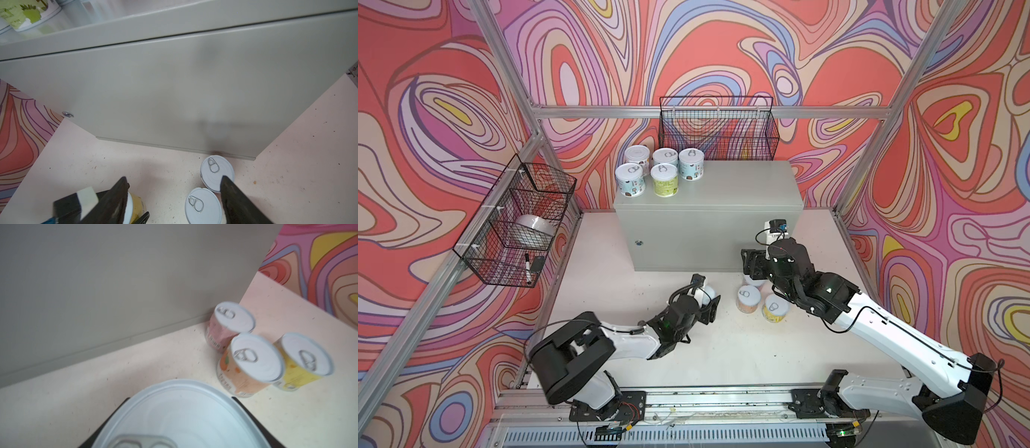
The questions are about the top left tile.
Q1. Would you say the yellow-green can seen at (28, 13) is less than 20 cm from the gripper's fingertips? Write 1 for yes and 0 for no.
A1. 0

